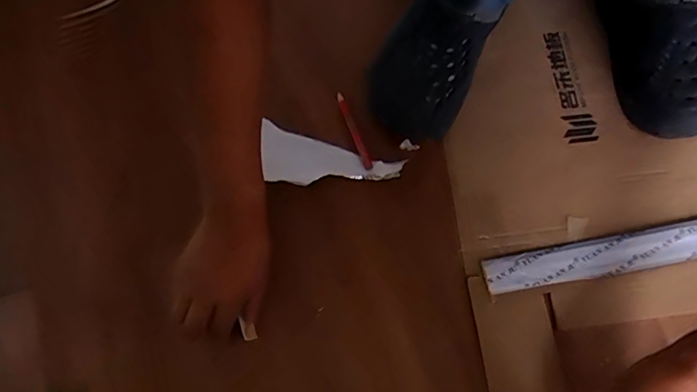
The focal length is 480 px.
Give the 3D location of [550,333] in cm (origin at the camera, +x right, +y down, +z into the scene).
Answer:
(22.8, 15.5, 52.5)

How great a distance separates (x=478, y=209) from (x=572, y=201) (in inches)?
4.49

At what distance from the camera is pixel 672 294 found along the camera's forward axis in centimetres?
52.6

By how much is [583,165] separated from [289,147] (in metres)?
0.364

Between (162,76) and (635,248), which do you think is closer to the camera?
(635,248)

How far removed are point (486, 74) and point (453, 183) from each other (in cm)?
15.2

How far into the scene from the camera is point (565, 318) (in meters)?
0.521

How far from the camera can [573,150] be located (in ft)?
1.913

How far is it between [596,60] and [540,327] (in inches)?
13.73

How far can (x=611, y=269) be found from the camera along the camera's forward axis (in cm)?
52.4

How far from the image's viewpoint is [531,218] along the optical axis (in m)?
0.562

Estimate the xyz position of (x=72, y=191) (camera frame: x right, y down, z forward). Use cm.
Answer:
(-33.6, -0.6, 59.6)

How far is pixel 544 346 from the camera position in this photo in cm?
52.4

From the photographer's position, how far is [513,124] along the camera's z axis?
0.594 metres

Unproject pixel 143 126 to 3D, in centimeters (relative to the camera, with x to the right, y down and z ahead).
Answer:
(-25.8, -8.7, 61.4)

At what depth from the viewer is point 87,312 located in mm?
627

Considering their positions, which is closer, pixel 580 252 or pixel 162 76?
pixel 580 252

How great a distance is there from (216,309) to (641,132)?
54.9 cm

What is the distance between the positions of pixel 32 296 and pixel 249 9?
44.3 cm

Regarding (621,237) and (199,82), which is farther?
(199,82)

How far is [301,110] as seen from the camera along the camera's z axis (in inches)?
23.99
